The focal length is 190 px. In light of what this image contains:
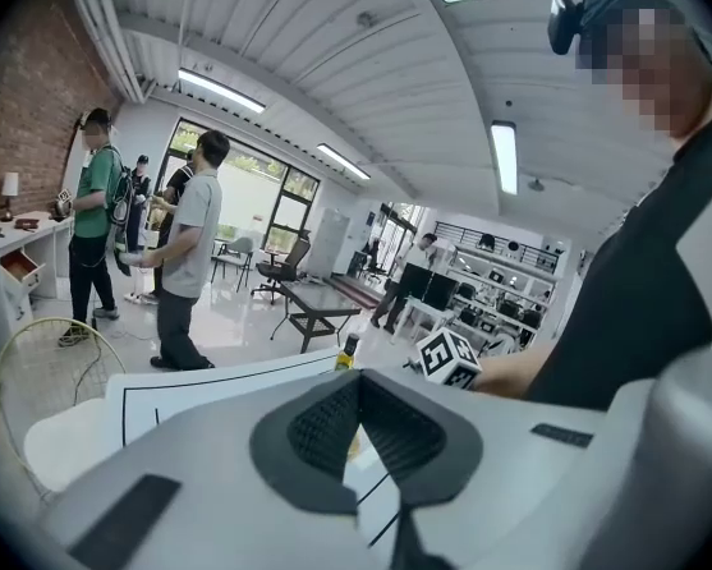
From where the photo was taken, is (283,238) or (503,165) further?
(283,238)

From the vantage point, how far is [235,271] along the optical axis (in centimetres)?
323.0

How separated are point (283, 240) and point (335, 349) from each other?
4.197 m

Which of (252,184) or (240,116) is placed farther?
(252,184)

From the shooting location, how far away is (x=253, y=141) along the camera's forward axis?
2990mm

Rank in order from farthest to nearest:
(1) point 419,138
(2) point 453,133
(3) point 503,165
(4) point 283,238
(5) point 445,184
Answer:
(4) point 283,238 > (5) point 445,184 > (1) point 419,138 > (2) point 453,133 > (3) point 503,165

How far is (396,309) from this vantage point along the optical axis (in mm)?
3035

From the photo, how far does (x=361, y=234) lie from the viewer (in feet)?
16.717

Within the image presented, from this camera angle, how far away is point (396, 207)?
449.0 cm

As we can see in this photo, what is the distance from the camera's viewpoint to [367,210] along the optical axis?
495.3cm

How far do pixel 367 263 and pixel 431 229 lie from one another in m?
1.882

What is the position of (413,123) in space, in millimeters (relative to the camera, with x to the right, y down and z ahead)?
(666, -1884, 1788)

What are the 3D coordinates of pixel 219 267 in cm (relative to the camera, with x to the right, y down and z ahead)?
(-249.3, -29.9, 310.2)

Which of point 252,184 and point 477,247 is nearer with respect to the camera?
point 477,247

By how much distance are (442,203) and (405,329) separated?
8.660ft

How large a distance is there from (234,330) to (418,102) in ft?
9.948

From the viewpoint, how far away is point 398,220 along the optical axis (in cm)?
454.7

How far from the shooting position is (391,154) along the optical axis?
8.744 ft

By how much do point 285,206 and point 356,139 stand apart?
2357mm

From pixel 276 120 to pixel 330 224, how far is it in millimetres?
2470

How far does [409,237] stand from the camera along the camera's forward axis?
4.693 meters

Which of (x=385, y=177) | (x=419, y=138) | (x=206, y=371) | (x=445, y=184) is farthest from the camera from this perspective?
(x=385, y=177)

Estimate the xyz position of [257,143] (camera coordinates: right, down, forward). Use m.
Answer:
(-1.970, -2.790, 3.065)
